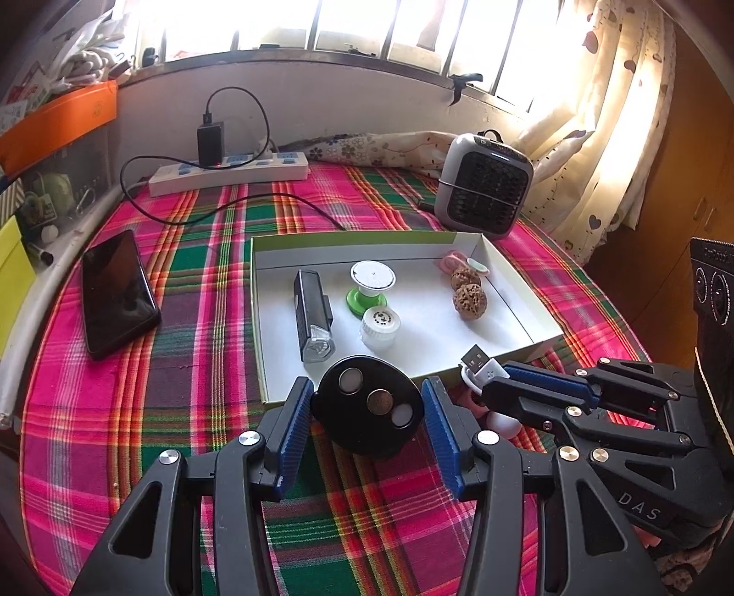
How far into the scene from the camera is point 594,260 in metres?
0.803

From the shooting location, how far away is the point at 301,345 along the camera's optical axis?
174 millimetres

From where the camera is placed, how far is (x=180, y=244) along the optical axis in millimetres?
246

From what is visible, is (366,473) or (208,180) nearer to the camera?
(366,473)

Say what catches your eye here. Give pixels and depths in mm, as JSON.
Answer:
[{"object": "black disc", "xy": [369, 405], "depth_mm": 113}]

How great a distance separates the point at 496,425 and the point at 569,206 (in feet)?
2.508

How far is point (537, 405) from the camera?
107 millimetres

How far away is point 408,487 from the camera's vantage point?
0.464ft

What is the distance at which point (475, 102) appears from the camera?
0.469 m

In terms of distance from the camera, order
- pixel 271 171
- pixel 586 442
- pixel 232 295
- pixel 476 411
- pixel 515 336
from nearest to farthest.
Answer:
pixel 586 442 → pixel 476 411 → pixel 232 295 → pixel 515 336 → pixel 271 171

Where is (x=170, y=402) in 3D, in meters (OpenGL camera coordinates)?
(-0.127, -0.059, -0.145)

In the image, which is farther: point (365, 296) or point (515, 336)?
point (515, 336)

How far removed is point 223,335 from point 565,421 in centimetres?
21.3

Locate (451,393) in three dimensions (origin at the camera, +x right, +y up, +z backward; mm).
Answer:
(59, -57, -188)

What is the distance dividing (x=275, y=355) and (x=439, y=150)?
0.487 meters

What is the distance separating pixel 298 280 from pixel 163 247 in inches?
7.04

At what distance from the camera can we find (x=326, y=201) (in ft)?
1.145

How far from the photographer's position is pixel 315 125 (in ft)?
1.450
